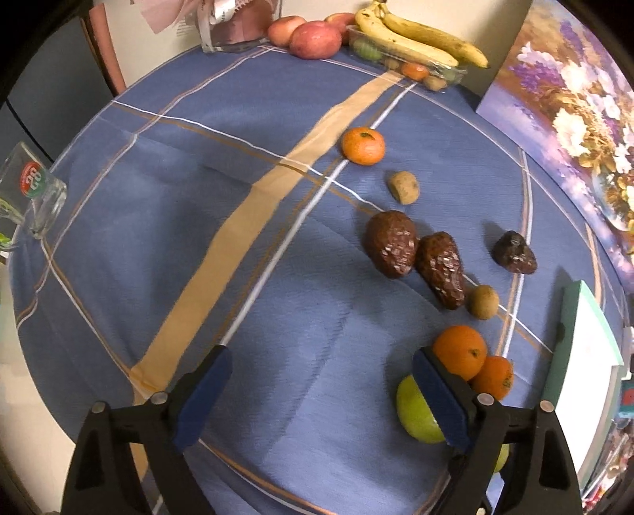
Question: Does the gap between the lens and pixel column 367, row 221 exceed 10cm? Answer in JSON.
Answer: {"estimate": true}

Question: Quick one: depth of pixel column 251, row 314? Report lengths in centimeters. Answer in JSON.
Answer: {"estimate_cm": 14.9}

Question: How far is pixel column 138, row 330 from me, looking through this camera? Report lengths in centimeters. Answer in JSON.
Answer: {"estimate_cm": 13.6}

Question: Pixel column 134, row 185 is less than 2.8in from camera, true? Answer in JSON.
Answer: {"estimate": false}

